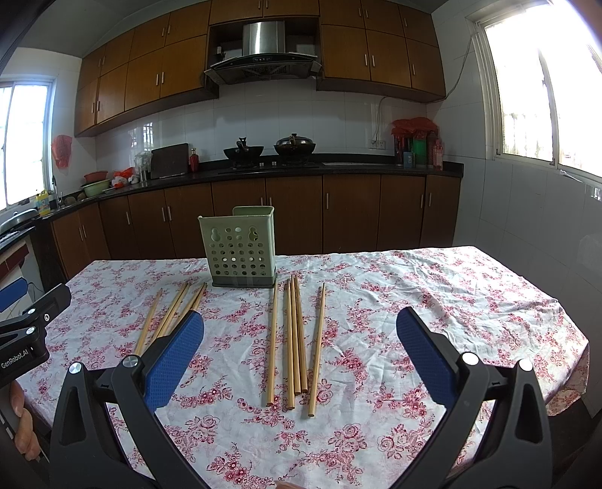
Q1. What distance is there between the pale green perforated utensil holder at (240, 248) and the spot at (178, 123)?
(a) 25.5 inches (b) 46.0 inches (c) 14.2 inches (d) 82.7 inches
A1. d

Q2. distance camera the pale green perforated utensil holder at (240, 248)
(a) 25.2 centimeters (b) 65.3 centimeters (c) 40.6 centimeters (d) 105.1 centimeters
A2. c

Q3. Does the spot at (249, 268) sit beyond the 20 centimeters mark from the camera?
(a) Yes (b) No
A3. a

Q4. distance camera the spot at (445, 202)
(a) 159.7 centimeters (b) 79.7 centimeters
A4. a

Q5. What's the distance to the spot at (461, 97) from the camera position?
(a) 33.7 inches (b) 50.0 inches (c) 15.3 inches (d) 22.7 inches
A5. b

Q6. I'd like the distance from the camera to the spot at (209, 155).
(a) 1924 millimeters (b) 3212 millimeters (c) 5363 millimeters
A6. a

